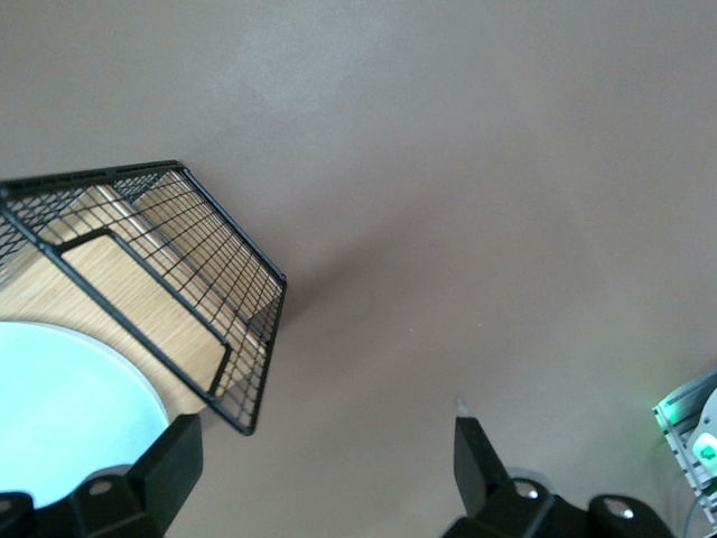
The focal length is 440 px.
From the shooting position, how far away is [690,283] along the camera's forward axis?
499mm

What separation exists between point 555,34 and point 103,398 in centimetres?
48.7

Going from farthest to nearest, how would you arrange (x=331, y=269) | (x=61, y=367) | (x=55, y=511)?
1. (x=331, y=269)
2. (x=61, y=367)
3. (x=55, y=511)

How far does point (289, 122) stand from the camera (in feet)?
1.327

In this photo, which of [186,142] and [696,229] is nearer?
[186,142]

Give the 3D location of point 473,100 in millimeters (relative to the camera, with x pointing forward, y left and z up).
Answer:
(414, -107, 164)

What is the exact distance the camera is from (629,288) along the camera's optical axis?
49.3cm

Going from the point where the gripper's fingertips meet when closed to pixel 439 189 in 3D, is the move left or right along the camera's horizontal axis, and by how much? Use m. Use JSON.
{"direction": "right", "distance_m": 0.090}

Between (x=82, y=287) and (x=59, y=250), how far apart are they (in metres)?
0.019

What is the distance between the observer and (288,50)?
38.6cm

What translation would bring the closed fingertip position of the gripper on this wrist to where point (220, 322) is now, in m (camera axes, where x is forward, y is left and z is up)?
(0.121, 0.082, 0.026)

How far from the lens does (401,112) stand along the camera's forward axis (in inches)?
16.20

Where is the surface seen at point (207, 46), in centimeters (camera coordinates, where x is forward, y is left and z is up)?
(37.9, 13.5, 19.8)

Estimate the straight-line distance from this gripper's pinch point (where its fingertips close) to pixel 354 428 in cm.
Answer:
36.9

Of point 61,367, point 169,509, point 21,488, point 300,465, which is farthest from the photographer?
point 300,465

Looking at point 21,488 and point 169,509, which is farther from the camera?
point 21,488

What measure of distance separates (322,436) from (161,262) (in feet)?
1.048

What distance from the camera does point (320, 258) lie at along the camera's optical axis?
0.446 meters

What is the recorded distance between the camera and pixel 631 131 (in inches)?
17.29

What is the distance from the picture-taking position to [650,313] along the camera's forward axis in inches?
19.91

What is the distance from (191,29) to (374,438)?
0.465 metres

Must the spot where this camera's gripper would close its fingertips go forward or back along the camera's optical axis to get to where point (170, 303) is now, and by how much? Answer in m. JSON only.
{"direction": "forward", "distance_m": 0.119}

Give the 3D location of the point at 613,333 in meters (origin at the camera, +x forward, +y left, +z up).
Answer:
(0.509, -0.298, -0.074)

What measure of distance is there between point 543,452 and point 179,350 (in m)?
0.475

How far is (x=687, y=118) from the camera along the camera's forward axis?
441 millimetres

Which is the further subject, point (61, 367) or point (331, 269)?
point (331, 269)

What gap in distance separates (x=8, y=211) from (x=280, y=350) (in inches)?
12.81
